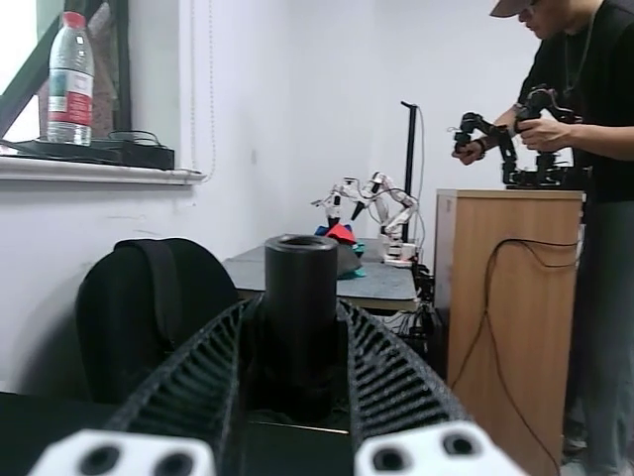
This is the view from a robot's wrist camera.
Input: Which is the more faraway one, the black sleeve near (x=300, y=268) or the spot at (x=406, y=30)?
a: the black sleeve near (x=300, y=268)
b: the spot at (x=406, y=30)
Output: b
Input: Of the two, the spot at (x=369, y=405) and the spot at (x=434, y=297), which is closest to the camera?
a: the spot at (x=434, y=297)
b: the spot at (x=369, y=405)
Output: b
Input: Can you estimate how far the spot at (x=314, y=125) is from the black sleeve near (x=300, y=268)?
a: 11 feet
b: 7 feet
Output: b
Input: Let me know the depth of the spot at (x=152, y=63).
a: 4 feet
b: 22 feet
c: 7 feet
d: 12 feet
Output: a
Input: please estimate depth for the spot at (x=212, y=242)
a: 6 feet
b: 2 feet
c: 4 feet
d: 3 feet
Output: c
